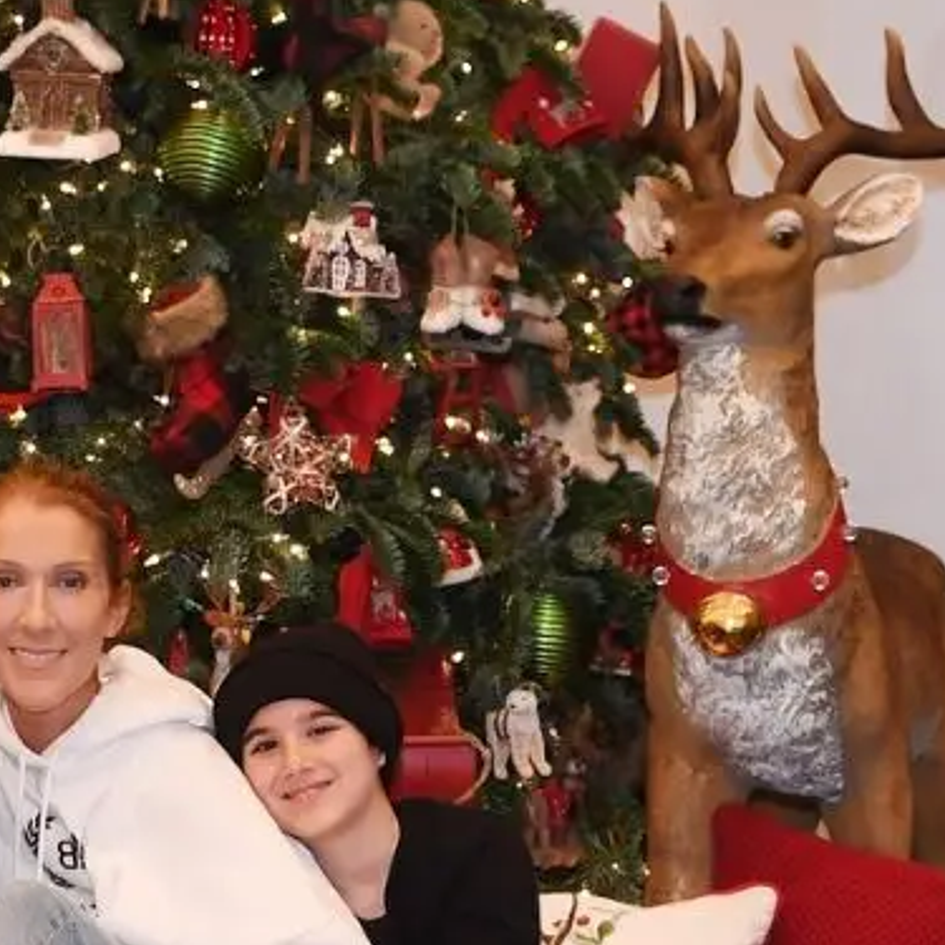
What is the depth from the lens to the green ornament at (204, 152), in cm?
492.2
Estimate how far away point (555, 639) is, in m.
5.293
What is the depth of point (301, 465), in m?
4.992
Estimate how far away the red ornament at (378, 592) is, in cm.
505.9
